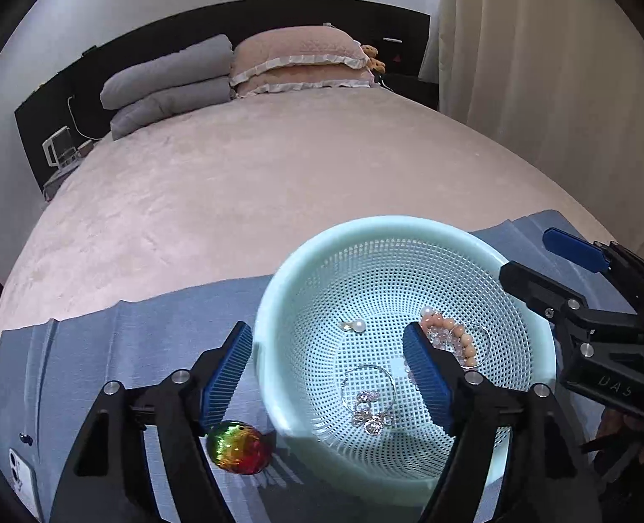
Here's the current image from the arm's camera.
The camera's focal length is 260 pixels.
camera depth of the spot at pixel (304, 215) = 32.7 centimetres
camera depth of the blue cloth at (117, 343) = 19.3 centimetres
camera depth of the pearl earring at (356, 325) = 21.6 centimetres
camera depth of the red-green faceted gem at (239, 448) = 13.4 centimetres
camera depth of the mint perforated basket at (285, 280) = 16.3 centimetres
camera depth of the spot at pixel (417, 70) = 135.7 centimetres
